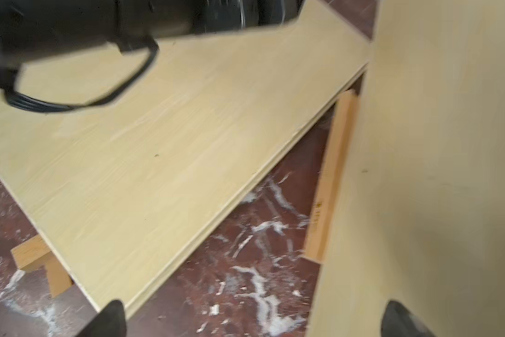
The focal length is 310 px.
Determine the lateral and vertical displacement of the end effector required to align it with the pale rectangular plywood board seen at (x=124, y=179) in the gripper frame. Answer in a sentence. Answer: It's 0.129 m left and 0.086 m down.
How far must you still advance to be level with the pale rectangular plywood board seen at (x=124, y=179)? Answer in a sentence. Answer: That'd be 0.196 m.
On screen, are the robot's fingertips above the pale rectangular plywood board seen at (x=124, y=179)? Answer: No.
